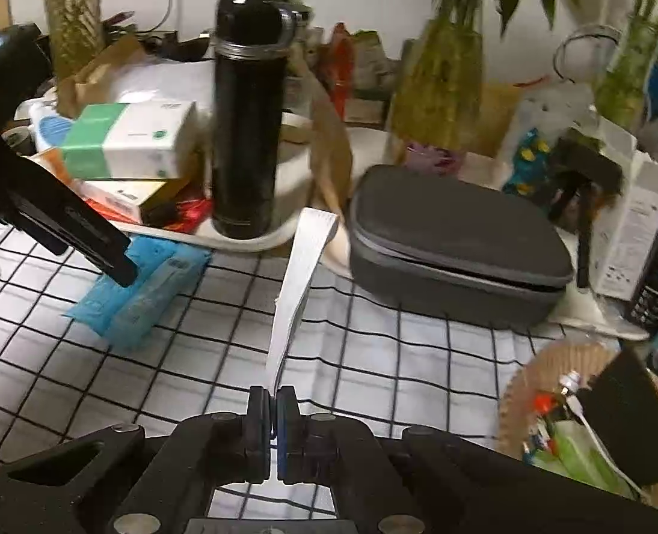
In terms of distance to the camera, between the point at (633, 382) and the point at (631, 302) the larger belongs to the point at (631, 302).
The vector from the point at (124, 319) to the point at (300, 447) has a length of 29.2 centimeters.
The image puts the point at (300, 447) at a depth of 9.6 centimeters.
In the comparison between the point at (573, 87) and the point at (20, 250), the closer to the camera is the point at (20, 250).
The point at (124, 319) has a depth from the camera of 34.0 centimeters.
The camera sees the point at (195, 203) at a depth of 46.5 centimeters.
